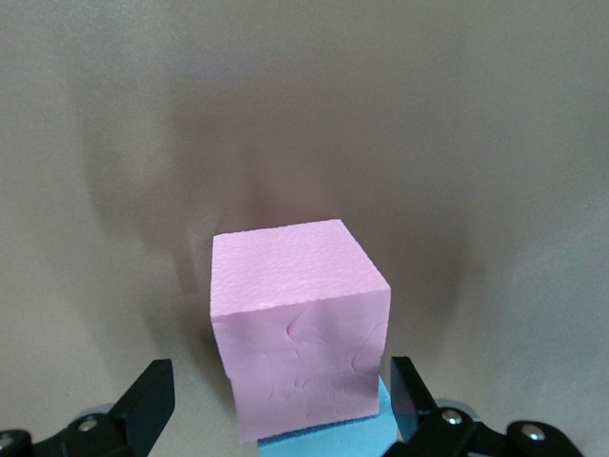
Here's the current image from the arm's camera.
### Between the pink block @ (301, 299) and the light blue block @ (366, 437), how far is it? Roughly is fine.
Roughly 3 inches

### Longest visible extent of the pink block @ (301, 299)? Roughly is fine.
Roughly 3 inches

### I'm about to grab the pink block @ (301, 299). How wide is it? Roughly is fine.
Roughly 2 inches

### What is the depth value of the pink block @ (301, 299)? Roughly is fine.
Roughly 5 inches

